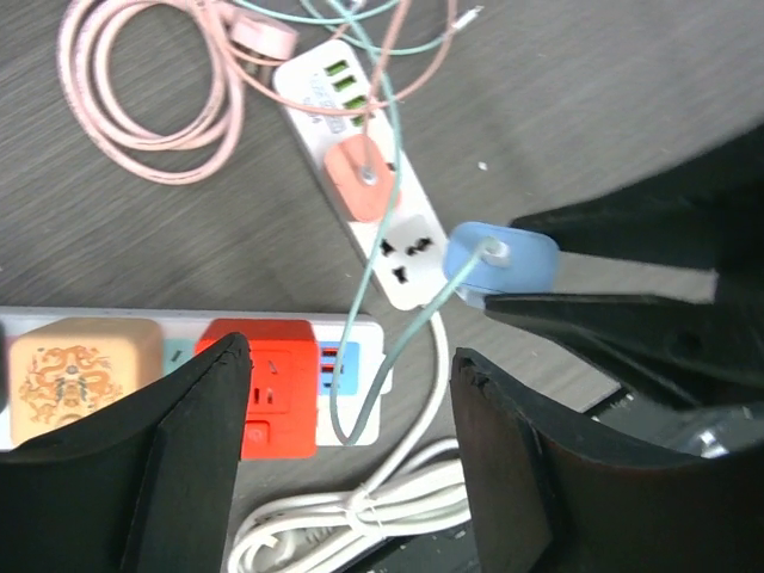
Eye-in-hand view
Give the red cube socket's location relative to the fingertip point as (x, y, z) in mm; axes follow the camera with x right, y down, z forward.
(-37, 54, 102)
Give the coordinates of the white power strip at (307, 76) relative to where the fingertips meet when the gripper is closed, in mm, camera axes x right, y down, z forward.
(-27, -137, 140)
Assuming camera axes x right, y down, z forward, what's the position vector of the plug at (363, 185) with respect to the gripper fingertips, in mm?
(4, -69, 108)
